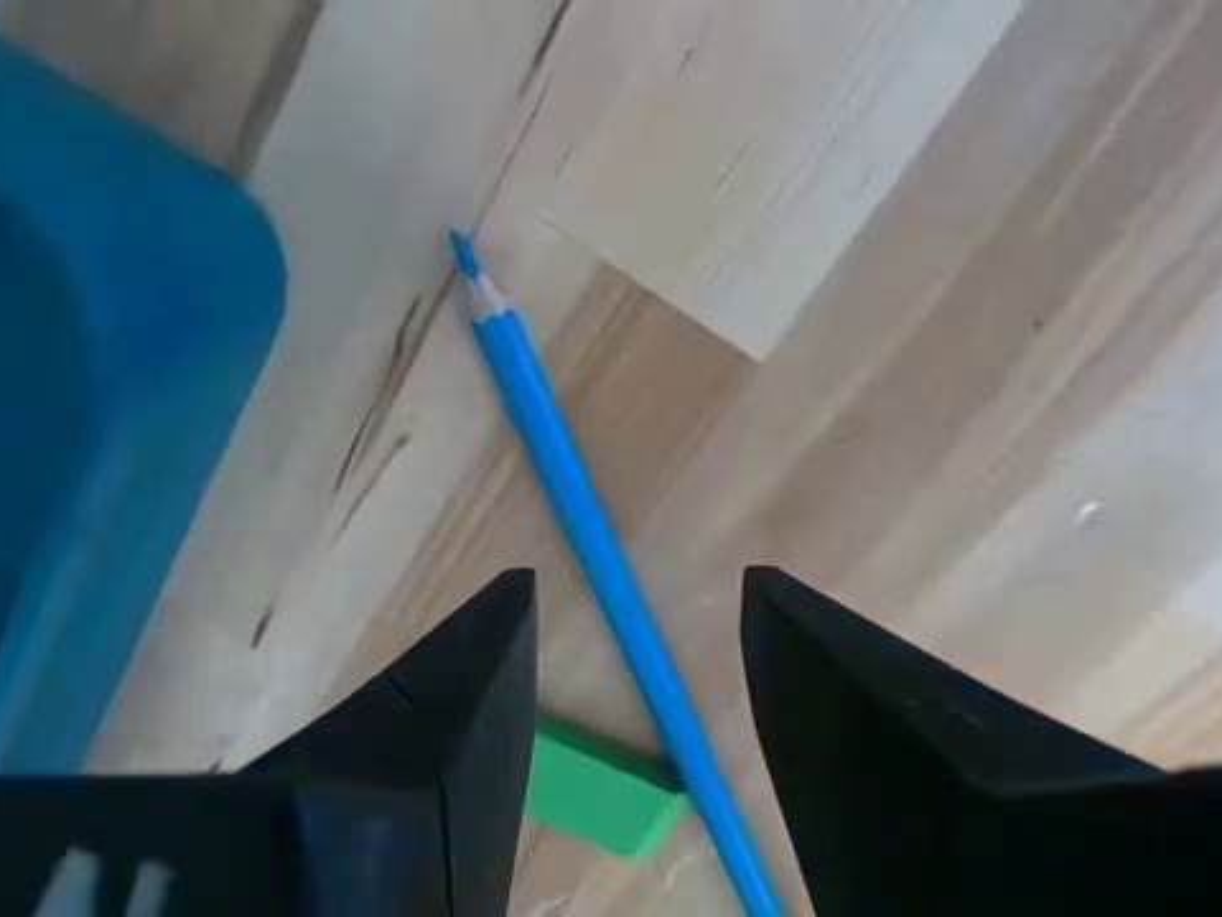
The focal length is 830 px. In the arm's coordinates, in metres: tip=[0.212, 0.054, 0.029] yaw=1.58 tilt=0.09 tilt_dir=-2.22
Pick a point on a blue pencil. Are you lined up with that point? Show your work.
Blue pencil: pixel (581, 520)
Going straight down, the gripper lands at: (647, 492)
Offset right in the image ≈ -0.011 m
Offset up in the image ≈ -0.004 m
Image right, in the arm's axes = (cos(yaw), sin(yaw)) = (cos(1.58), sin(1.58)) = (-0.009, 1.000)
Image up, in the arm's axes = (-sin(yaw), cos(yaw)) = (-1.000, -0.009)
Move = offset right × image right + offset up × image up = -0.011 × (-0.009, 1.000) + (-0.004) × (-1.000, -0.009) = (0.004, -0.011) m
New position = tip + move = (0.212, 0.054) + (0.004, -0.011) = (0.216, 0.043) m
Distance to move = √(0.004² + (-0.011)²) = 0.012 m
Lined up (within 0.02 m)? 0.012 < 0.02, so yes
